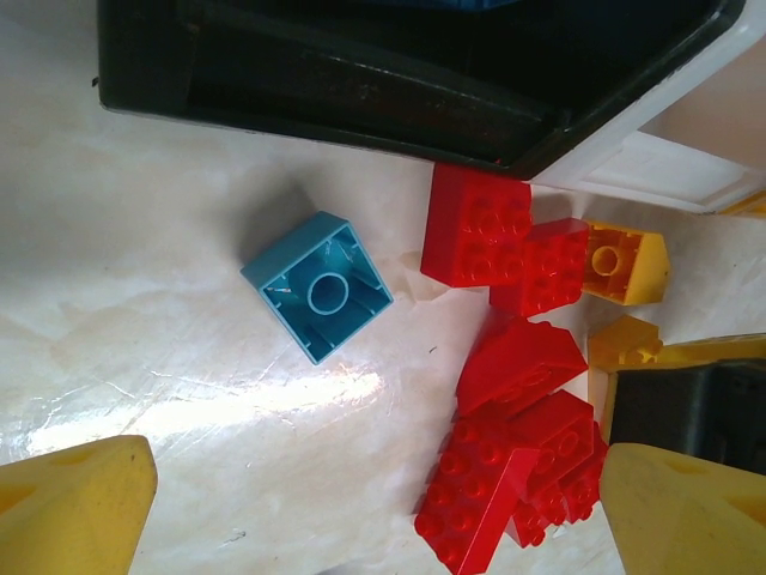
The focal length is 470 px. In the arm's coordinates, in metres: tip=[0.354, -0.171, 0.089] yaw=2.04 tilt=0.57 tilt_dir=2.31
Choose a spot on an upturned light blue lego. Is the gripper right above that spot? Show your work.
Upturned light blue lego: pixel (317, 286)
Where the gripper would land: (258, 336)
Error right in the picture ≈ 0.014 m
Error up in the picture ≈ 0.020 m
Picture right, in the arm's axes = (cos(yaw), sin(yaw)) = (cos(2.04), sin(2.04)) = (-0.452, 0.892)
Picture up, in the arm's axes = (-sin(yaw), cos(yaw)) = (-0.892, -0.452)
Move = error right * picture right + error up * picture up = 0.014 * (-0.452, 0.892) + 0.020 * (-0.892, -0.452) = (-0.024, 0.003) m
New position = tip + move = (0.354, -0.171) + (-0.024, 0.003) = (0.330, -0.168) m
Distance to move = sqrt((-0.024)^2 + 0.003^2) = 0.024 m
Lined up (within 0.02 m)? 0.024 >= 0.02, so no
